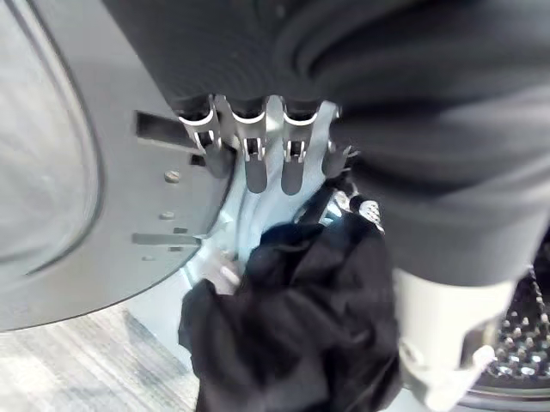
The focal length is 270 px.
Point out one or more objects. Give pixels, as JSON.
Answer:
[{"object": "black cloth", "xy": [292, 334]}]

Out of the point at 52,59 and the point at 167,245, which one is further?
the point at 167,245

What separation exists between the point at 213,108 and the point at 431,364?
0.375 feet

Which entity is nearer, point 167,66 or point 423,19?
point 423,19

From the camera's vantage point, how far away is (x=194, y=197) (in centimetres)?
18.4

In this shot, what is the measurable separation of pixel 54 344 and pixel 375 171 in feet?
1.790

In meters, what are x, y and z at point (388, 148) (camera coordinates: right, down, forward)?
(0.023, -0.015, 0.056)

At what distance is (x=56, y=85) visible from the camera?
0.114 m

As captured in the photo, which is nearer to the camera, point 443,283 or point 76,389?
point 443,283

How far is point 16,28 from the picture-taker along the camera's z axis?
3.93 inches

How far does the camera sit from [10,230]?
0.170 metres

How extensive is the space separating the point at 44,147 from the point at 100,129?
3.1 cm

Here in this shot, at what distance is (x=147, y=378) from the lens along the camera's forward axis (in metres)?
0.442

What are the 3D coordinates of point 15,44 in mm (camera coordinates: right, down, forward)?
(-105, -70, 103)

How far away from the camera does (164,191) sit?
0.167 meters

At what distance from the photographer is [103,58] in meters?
0.112

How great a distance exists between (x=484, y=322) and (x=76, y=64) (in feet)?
0.556

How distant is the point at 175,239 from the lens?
0.688 ft
